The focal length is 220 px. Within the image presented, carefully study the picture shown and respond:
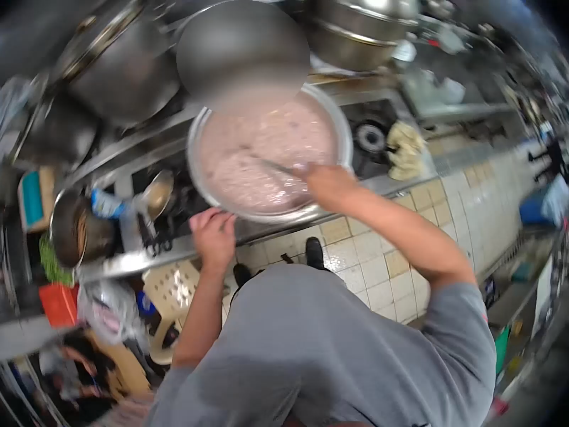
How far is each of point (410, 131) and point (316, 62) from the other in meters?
0.46

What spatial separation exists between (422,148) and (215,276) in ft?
2.88

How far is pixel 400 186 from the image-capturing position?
75.6 centimetres

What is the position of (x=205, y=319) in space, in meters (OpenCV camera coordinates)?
(-0.171, 0.231, 0.415)

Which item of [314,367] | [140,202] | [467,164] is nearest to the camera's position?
[314,367]

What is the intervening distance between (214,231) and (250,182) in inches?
7.15

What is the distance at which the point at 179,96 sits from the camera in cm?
62.8

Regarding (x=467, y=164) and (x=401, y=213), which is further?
(x=467, y=164)

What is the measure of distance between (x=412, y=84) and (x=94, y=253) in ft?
5.10

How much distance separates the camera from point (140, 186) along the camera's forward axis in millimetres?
735

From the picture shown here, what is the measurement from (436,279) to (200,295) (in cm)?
48.2

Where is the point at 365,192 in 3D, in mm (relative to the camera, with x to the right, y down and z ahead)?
(141, -36, 365)

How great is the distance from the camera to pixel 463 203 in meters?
1.76

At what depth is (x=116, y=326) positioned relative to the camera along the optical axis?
938 mm

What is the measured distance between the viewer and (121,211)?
70.2 centimetres

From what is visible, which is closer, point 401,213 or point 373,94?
point 401,213

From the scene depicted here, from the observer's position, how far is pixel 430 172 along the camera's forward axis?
0.78 m

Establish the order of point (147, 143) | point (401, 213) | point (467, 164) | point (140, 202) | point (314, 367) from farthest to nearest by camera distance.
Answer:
point (467, 164), point (147, 143), point (140, 202), point (401, 213), point (314, 367)

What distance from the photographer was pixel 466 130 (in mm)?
1750

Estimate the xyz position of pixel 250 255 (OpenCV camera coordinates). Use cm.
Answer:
(-25.0, 30.8, 158.0)

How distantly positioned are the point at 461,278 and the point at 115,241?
1073mm

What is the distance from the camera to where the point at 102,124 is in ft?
2.01
